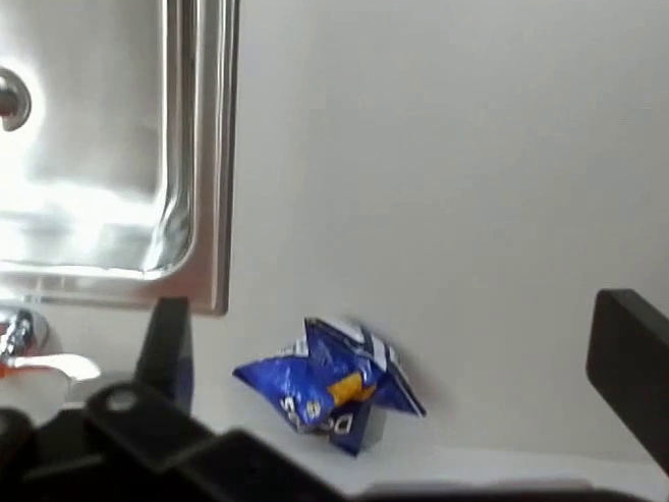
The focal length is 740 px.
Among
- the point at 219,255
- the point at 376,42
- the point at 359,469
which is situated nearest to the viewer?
the point at 376,42

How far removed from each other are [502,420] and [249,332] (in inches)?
9.93

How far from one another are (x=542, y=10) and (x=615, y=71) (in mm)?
75

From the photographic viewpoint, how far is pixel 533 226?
2.085 feet

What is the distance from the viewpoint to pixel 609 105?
59.5cm

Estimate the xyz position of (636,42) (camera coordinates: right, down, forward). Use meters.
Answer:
(0.221, -0.154, 0.575)

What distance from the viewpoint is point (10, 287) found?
648 mm

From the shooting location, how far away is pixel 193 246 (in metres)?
0.64

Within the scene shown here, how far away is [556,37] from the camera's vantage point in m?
0.57

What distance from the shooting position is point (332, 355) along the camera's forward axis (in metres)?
0.62

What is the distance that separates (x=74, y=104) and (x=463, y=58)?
1.165 feet

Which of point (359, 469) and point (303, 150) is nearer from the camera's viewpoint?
point (303, 150)

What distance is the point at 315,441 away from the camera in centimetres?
71.5

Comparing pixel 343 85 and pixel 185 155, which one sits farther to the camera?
pixel 185 155

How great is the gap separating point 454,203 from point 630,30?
0.18 m

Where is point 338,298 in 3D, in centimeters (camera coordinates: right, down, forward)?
(0.2, 4.2, 66.0)

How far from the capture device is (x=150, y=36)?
64.5 centimetres

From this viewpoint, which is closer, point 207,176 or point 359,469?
point 207,176

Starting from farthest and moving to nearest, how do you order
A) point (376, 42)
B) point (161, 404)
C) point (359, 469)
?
point (359, 469)
point (376, 42)
point (161, 404)

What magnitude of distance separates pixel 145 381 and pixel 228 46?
477 millimetres

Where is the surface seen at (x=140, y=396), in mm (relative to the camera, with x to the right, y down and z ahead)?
(-30, 22, 111)

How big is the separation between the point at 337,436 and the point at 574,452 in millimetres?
233

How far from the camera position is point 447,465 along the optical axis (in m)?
0.72
